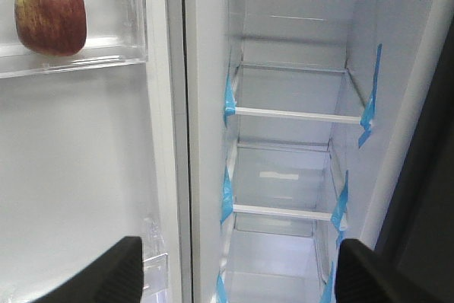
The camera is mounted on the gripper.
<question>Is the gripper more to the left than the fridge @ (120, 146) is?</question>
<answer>no</answer>
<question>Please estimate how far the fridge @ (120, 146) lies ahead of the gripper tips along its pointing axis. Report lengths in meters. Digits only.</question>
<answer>0.394</answer>
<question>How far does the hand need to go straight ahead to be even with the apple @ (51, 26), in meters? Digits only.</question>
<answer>0.275</answer>
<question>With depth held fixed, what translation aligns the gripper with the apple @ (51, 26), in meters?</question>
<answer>0.175 left, 0.070 up</answer>
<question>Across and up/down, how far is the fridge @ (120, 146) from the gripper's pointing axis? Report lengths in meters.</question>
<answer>0.164 left, 0.085 down</answer>
